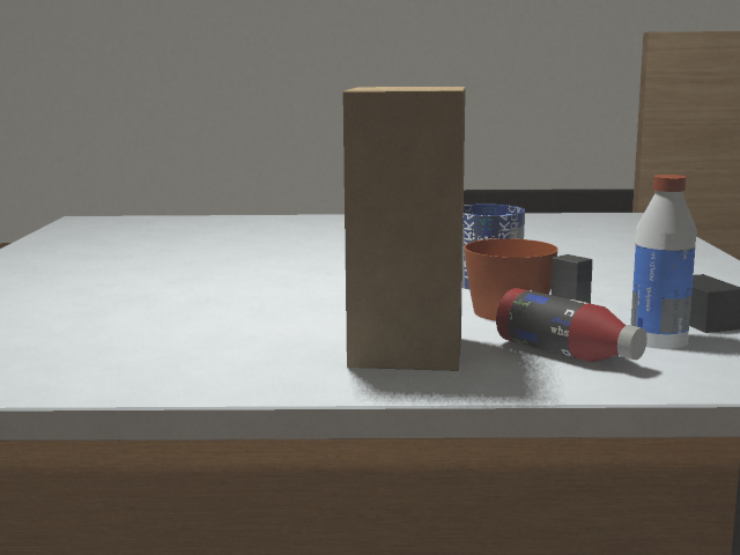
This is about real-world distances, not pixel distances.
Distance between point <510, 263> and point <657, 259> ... 6 inches
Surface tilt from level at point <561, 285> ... 90 deg
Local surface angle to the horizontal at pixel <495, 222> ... 89 deg
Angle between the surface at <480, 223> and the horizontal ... 90 deg
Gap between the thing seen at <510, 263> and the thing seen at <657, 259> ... 4 inches
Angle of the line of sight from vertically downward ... 76 deg
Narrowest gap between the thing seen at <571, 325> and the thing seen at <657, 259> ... 2 inches
